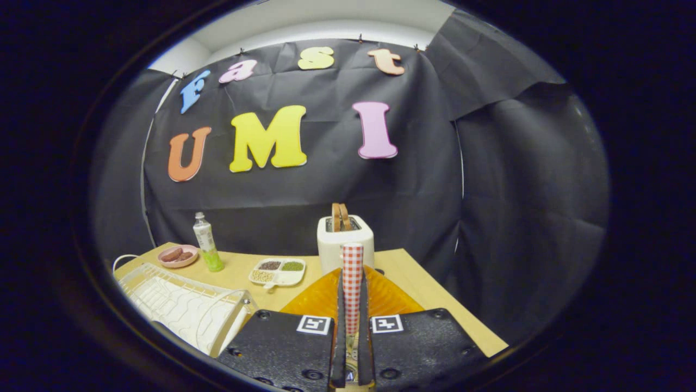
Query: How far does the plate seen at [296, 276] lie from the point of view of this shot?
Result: 41.6 centimetres.
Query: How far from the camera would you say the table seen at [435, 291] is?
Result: 31.6 centimetres.
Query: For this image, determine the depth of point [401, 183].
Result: 71.3 centimetres.
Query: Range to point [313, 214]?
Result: 67.3 centimetres.
